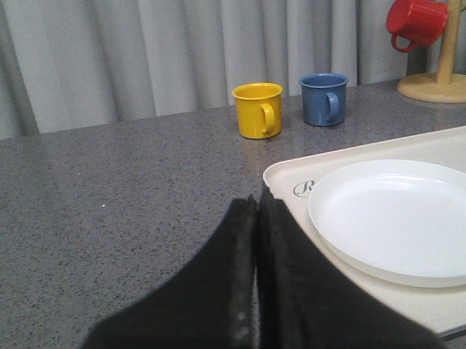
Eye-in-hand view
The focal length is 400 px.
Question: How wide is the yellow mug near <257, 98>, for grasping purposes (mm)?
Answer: 67 millimeters

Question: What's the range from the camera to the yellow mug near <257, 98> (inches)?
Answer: 22.7 inches

